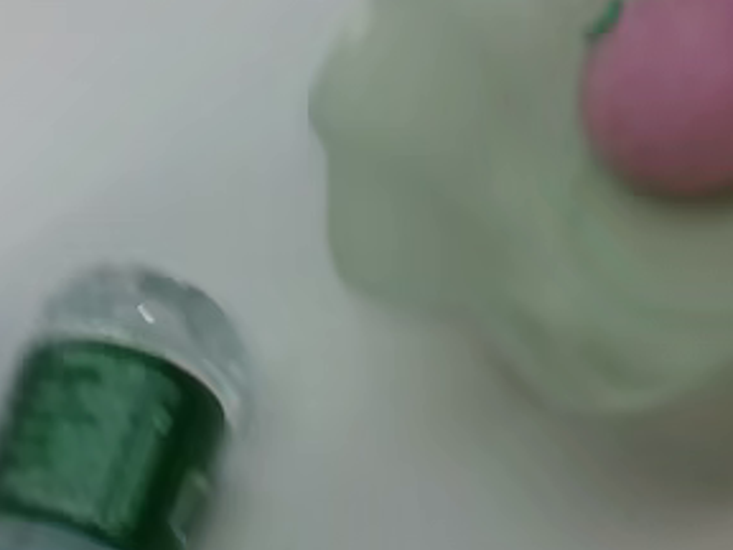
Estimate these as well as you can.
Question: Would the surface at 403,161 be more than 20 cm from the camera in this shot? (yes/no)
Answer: yes

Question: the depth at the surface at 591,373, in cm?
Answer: about 40.2 cm

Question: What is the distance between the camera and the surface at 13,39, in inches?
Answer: about 23.4 in

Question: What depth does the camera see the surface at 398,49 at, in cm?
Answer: about 44.2 cm

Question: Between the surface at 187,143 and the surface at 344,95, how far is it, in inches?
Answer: about 4.1 in

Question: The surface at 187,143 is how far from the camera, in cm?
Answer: about 51.9 cm

